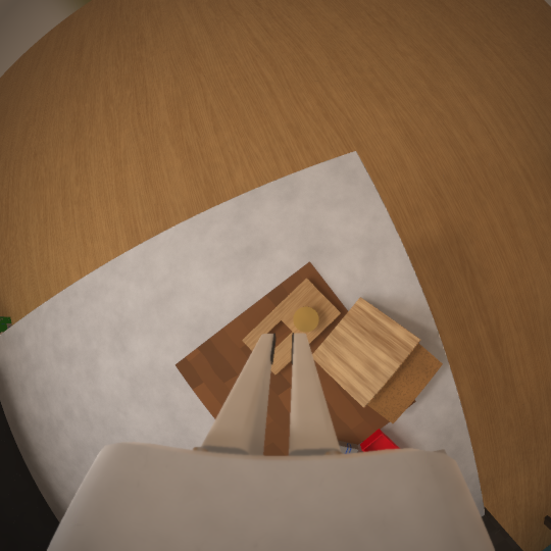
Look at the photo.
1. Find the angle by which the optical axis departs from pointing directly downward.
9°.
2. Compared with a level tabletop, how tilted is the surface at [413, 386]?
0°.
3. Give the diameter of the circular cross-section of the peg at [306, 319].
38 mm.
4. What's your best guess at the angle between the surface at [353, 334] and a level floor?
36°.
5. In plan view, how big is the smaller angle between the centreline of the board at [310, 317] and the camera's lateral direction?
44°.
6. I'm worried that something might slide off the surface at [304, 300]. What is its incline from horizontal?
1°.
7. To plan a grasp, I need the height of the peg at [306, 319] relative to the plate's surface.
16 mm.
